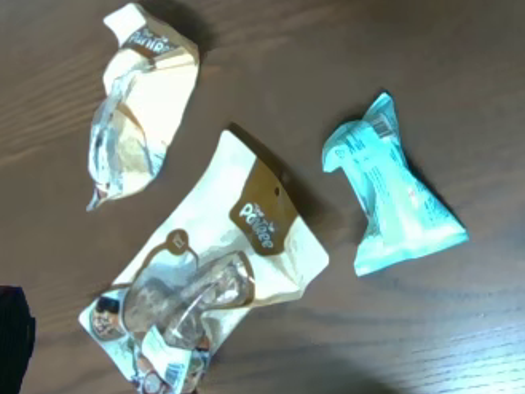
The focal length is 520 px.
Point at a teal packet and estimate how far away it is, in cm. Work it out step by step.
Position in the image: (415, 228)
Edge pixels: (365, 116), (413, 258)
Apparent span = √((413 − 365)² + (258 − 116)²) = 150 px
Real span ≈ 11.2 cm
Distance = focal length × real span / apparent span = 520 × 11.2 / 150 = 38.8 cm
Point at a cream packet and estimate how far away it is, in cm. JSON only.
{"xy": [233, 256], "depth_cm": 42.2}
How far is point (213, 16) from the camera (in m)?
0.497
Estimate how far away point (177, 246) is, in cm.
47.2
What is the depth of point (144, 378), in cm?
43.0
